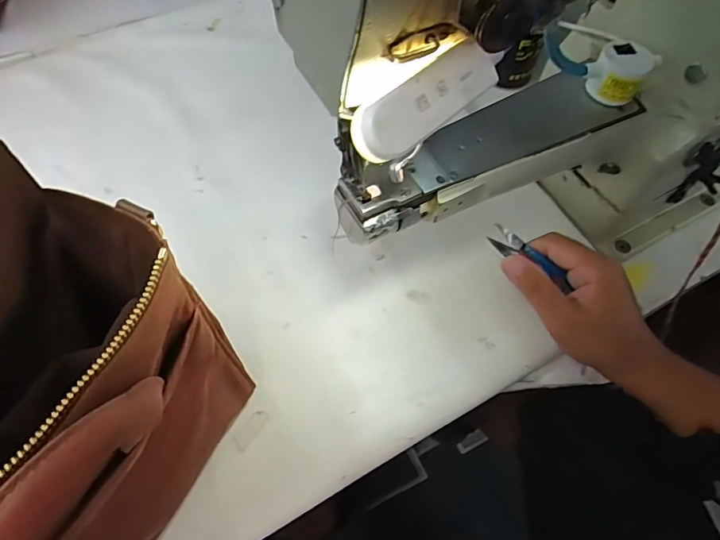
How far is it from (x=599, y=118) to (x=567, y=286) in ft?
0.431

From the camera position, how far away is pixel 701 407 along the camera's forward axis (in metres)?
0.362

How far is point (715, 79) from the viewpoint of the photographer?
35.1 centimetres

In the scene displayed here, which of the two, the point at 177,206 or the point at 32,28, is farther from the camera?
the point at 32,28

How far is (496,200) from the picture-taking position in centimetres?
48.0

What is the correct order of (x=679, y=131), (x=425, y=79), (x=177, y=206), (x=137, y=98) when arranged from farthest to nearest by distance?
(x=137, y=98)
(x=177, y=206)
(x=679, y=131)
(x=425, y=79)

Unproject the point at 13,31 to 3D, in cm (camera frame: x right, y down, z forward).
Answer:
(-43.6, -30.0, 62.9)

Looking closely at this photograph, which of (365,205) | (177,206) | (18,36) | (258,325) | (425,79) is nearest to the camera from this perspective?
(425,79)

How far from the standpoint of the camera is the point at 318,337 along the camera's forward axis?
16.83 inches

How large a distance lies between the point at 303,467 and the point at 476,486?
78.0 centimetres

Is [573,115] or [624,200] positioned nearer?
[573,115]

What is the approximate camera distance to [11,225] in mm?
254

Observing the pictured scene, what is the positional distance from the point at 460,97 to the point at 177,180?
0.367 metres

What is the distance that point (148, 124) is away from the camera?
53.1 centimetres

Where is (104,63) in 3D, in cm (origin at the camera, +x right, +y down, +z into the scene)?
(-29.9, -24.2, 58.4)

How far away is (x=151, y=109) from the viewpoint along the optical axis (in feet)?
1.764

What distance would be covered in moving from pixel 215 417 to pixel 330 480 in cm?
10.0

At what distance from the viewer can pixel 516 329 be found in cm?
41.2

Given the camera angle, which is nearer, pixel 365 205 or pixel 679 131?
pixel 365 205

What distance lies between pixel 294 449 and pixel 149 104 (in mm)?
397

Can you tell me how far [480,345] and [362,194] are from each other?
0.607ft

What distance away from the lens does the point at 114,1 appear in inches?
25.68

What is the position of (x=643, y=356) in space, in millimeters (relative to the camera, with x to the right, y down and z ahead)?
(211, 64, 372)
